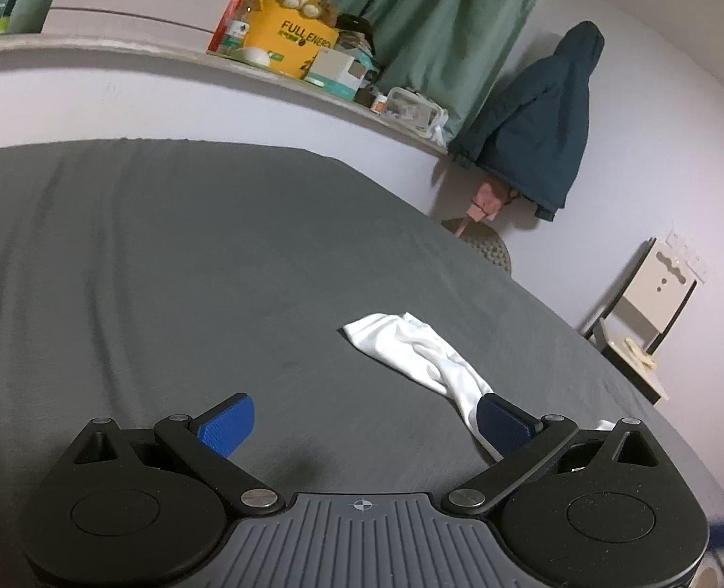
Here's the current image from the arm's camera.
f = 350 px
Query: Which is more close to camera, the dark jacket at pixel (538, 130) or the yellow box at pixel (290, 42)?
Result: the yellow box
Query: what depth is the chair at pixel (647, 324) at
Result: 131.4 cm
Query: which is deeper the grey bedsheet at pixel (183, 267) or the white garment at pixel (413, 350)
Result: the white garment
